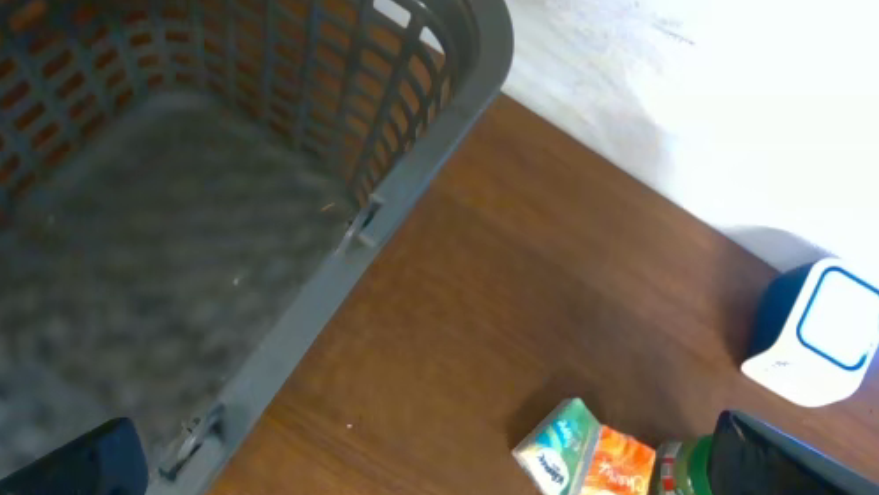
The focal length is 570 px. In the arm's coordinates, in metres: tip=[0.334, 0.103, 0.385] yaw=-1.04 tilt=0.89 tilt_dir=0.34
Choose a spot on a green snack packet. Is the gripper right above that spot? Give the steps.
Green snack packet: pixel (548, 451)
Going straight down, the gripper lands at: (310, 484)
Offset right in the picture ≈ 0.190 m
Offset up in the picture ≈ 0.028 m
Picture right, in the arm's axes = (cos(yaw), sin(yaw)) = (cos(-1.04), sin(-1.04)) = (0.506, -0.862)
Picture up, in the arm's axes = (-sin(yaw), cos(yaw)) = (0.862, 0.506)
Move = offset right × picture right + offset up × picture up = 0.190 × (0.506, -0.862) + 0.028 × (0.862, 0.506) = (0.120, -0.150) m
Goal = tip + move = (0.334, 0.103) + (0.120, -0.150) = (0.454, -0.047) m
Length of the move = √(0.120² + (-0.150)²) = 0.192 m
Lined up (within 0.02 m)? 0.192 ≥ 0.02, so no
